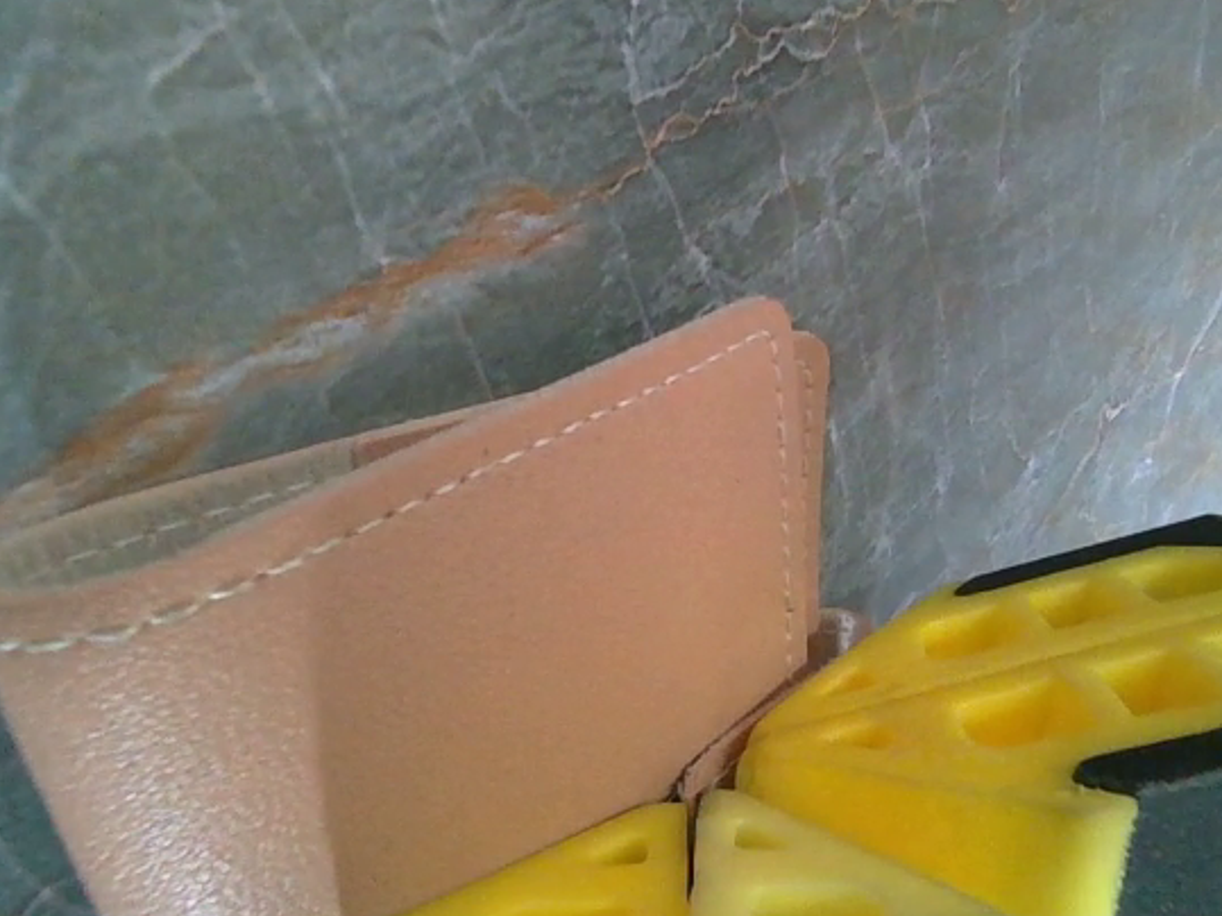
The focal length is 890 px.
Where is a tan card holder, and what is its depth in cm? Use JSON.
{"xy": [311, 685], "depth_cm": 6.2}
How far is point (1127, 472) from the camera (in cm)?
22.1
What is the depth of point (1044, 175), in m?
0.142
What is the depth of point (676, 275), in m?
0.091
